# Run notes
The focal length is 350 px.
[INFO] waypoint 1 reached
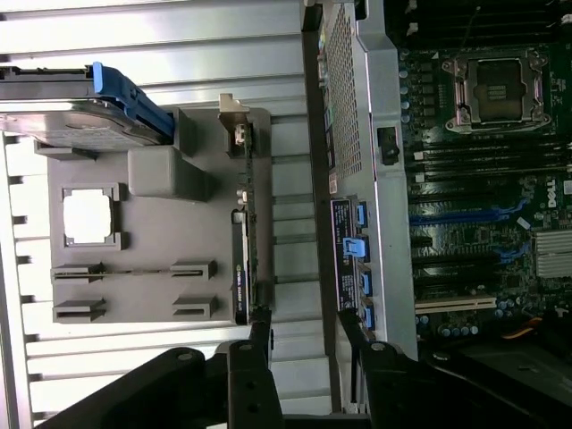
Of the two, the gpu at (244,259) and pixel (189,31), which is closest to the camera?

the gpu at (244,259)

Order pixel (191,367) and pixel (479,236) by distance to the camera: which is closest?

pixel (191,367)

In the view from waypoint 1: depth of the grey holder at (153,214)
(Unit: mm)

343 mm

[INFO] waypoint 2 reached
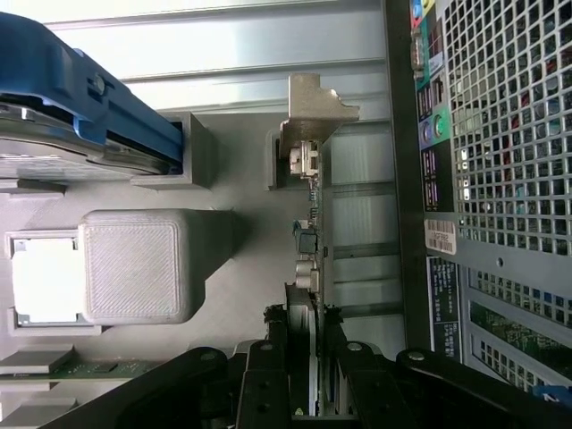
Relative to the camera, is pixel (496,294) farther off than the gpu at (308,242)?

yes

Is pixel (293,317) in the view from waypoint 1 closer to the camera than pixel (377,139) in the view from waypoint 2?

no

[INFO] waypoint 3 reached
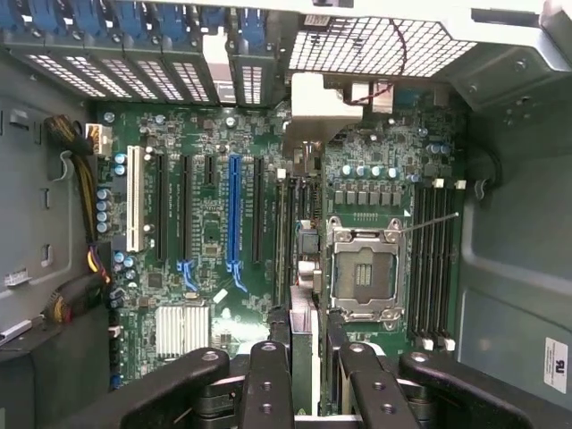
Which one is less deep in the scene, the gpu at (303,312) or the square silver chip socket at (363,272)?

the gpu

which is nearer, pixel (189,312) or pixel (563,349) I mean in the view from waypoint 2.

pixel (189,312)

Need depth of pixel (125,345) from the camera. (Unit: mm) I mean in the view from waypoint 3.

303 mm

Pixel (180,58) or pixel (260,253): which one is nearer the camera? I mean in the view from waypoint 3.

pixel (180,58)

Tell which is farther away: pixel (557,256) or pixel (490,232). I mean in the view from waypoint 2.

pixel (490,232)

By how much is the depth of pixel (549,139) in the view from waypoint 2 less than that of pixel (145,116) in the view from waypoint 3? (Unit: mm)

185 mm

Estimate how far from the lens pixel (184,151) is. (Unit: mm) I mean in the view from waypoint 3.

298 mm

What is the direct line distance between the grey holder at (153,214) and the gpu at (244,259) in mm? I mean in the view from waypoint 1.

126 mm

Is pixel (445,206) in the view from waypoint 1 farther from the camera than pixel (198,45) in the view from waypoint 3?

yes

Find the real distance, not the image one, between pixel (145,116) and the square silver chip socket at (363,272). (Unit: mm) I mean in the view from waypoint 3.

231 mm

